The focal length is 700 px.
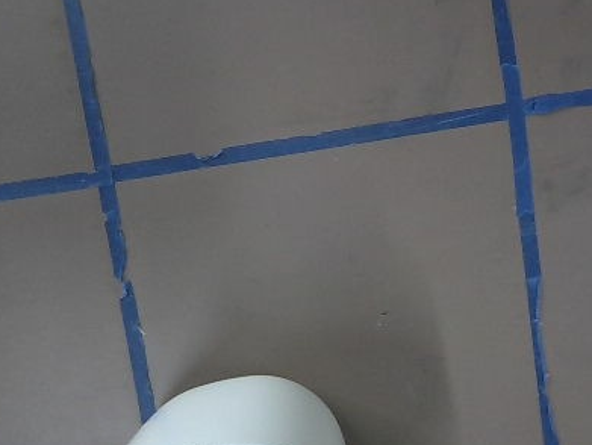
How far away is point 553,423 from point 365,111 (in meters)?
0.224

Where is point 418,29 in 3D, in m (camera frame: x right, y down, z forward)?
(0.070, -0.111, 0.397)

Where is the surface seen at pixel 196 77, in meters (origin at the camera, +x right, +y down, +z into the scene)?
(-0.057, -0.083, 0.407)

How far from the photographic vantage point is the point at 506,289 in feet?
1.358

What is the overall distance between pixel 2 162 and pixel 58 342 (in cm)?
11.1

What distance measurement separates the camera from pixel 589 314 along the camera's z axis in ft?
1.356

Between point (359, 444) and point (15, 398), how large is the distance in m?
0.210

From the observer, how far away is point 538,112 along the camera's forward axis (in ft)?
1.312

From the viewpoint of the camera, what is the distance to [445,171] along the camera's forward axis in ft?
1.335

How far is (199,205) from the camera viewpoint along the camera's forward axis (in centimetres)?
41.6

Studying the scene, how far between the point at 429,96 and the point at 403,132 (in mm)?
26

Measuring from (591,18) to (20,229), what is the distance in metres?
0.353

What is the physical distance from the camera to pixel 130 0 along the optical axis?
0.403 metres

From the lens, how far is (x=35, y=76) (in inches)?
16.10

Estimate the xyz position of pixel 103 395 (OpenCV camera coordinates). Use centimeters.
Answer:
(-11.6, 10.5, 43.3)

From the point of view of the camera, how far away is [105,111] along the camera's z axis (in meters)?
0.411

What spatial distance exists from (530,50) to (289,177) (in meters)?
0.158

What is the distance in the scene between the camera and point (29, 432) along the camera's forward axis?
17.25 inches
